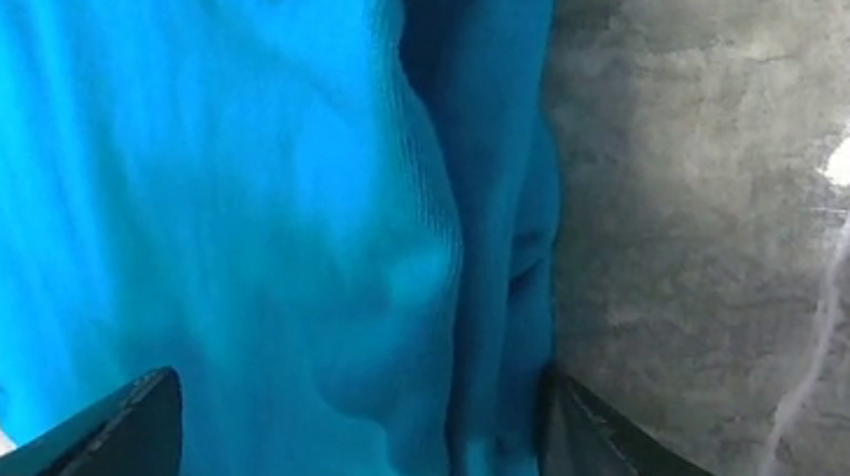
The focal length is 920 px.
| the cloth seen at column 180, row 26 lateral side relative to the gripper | left |
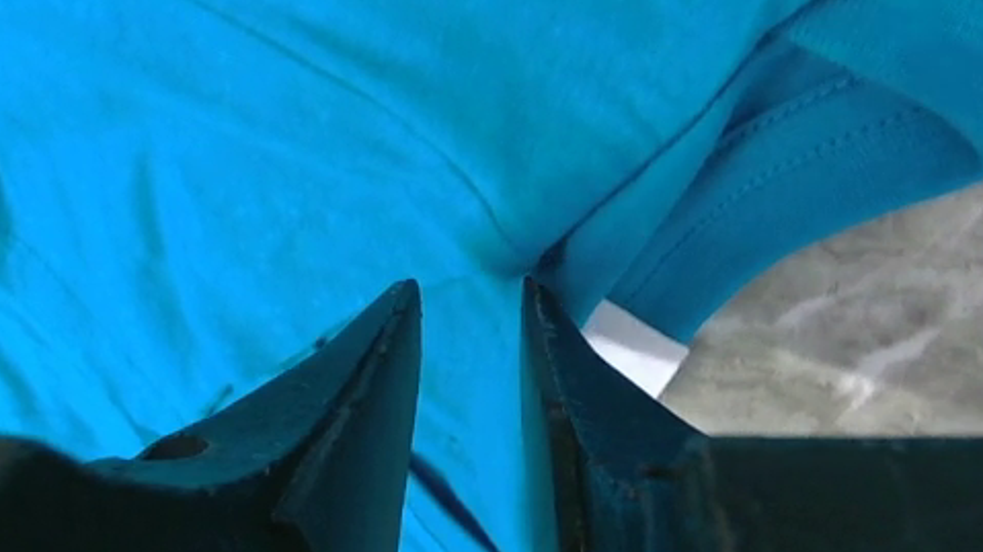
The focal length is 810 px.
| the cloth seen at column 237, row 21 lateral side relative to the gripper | left |
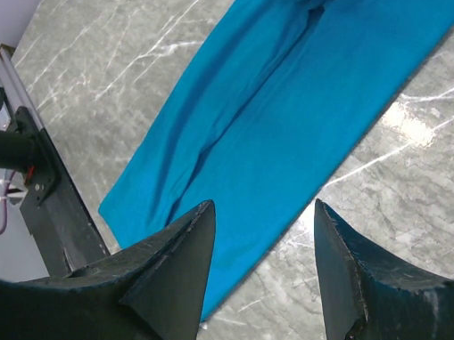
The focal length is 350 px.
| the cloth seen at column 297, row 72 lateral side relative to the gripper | right |
